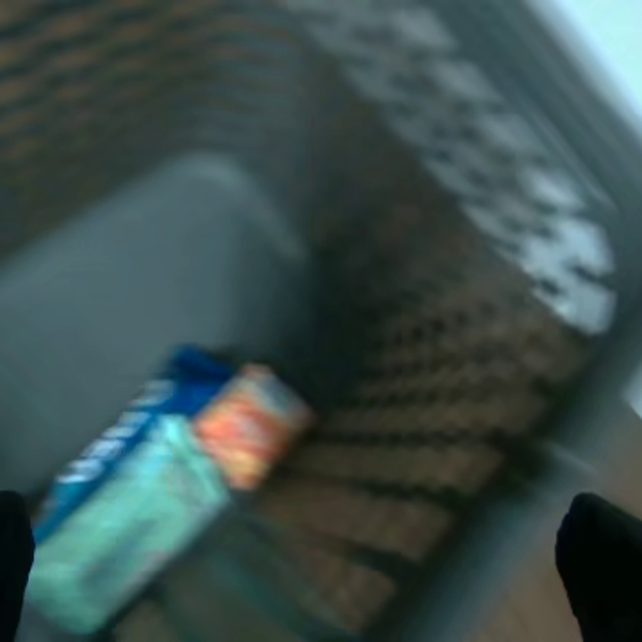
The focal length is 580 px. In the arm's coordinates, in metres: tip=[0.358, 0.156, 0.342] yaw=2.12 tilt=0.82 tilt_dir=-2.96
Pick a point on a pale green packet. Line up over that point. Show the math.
Pale green packet: at (134, 525)
Where the gripper would land: (124, 504)
Gap right in the image ≈ 0.007 m
Gap up in the image ≈ -0.012 m
Image right, in the arm's axes = (cos(yaw), sin(yaw)) = (cos(2.12), sin(2.12)) = (-0.522, 0.853)
Image up, in the arm's axes = (-sin(yaw), cos(yaw)) = (-0.853, -0.522)
Move = gap right × image right + gap up × image up = 0.007 × (-0.522, 0.853) + (-0.012) × (-0.853, -0.522) = (0.007, 0.012) m
New position = tip + move = (0.358, 0.156) + (0.007, 0.012) = (0.365, 0.168) m
Length of the move = √(0.007² + 0.012²) = 0.014 m
Lined up before the move (within 0.02 m)? 0.014 < 0.02, so yes
